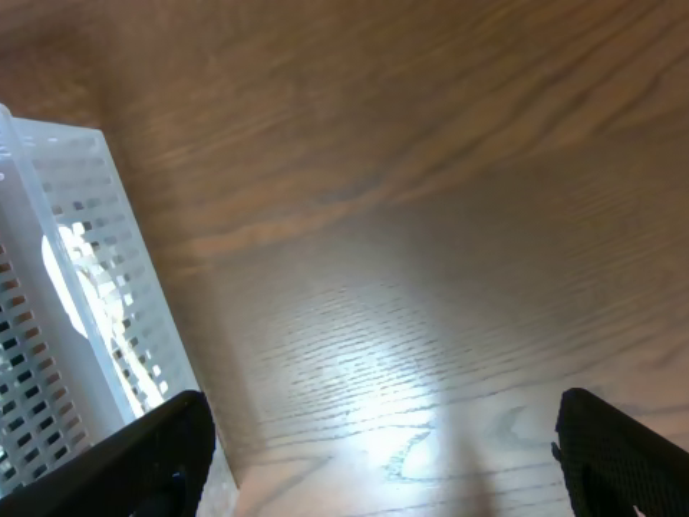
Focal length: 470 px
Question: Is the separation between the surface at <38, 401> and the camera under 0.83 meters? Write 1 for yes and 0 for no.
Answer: 1

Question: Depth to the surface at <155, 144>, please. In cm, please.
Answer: 34.2

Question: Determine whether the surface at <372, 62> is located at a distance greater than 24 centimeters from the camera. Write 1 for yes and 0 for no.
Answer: 1

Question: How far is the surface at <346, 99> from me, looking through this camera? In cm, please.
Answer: 31.4

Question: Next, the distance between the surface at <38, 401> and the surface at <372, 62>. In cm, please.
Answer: 35.3

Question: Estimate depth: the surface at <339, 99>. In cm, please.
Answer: 31.5

